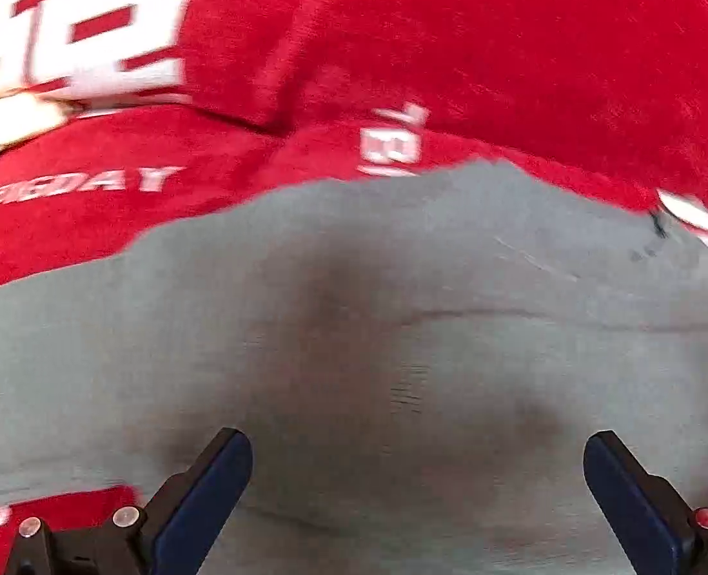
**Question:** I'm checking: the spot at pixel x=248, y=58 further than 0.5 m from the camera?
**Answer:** no

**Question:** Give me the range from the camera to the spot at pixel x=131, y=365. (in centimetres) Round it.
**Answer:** 14 cm

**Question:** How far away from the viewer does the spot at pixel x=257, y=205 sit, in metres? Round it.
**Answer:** 0.19 m

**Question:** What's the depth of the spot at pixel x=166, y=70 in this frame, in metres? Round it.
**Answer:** 0.24 m

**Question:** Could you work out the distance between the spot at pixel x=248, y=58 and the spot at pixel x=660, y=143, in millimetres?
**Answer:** 278 mm

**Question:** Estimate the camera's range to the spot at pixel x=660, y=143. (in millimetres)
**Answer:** 190 mm

